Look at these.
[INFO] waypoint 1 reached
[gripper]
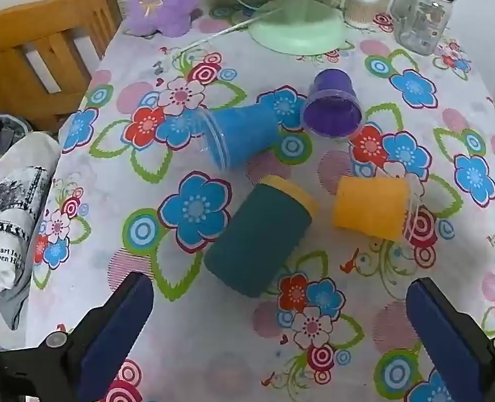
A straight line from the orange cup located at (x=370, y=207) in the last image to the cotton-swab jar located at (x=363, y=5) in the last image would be 40 cm long.
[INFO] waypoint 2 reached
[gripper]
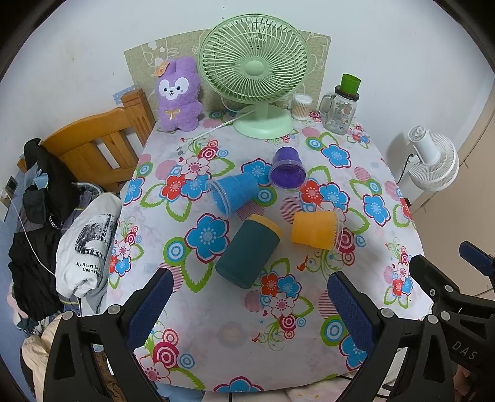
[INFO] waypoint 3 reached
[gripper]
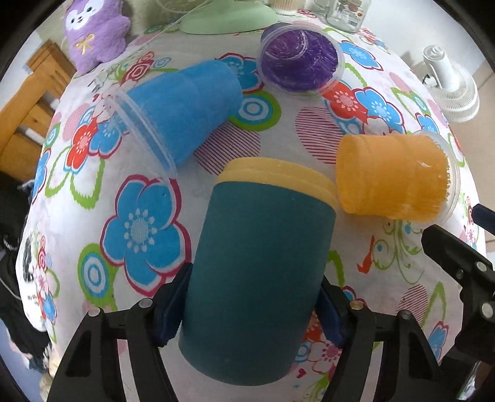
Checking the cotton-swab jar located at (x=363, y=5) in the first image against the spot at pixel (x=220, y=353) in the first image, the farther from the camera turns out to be the cotton-swab jar located at (x=363, y=5) in the first image.
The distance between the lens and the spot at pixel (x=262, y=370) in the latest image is 7 cm.
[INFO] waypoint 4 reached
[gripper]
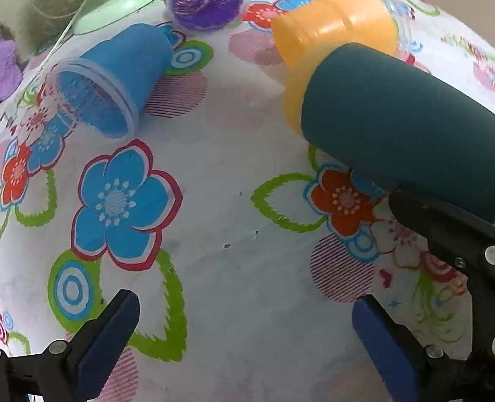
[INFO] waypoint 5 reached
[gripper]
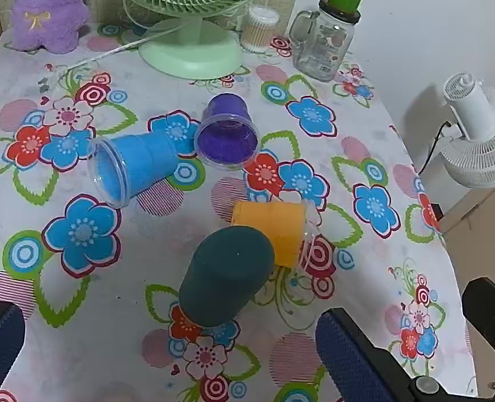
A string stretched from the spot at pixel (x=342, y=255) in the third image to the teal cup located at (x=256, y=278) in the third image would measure 9 cm.
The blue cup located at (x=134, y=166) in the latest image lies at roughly 33 cm from the camera.
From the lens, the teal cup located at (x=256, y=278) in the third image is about 7 cm away.
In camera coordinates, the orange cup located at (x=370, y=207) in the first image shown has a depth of 28 cm.
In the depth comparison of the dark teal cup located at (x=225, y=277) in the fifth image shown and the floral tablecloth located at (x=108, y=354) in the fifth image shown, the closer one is the dark teal cup.
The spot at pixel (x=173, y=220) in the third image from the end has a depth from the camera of 13 cm.
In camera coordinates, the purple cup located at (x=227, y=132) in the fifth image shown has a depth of 44 cm.
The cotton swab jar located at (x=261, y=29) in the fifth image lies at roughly 57 cm from the camera.
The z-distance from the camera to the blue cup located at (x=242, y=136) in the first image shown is 32 cm.
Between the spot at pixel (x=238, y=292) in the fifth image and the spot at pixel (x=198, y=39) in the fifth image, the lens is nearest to the spot at pixel (x=238, y=292) in the fifth image.
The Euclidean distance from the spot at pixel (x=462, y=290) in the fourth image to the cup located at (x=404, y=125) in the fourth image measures 12 cm.
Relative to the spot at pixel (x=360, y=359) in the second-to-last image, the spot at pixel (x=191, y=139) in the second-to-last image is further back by 6 cm.
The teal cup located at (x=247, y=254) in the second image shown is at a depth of 28 cm.
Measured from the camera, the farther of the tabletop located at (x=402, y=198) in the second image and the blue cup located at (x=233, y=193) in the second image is the tabletop.
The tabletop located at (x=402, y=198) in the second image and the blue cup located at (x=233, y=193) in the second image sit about 45 cm from each other.
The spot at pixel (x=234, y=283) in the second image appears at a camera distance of 28 cm.
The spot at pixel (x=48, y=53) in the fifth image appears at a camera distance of 48 cm.
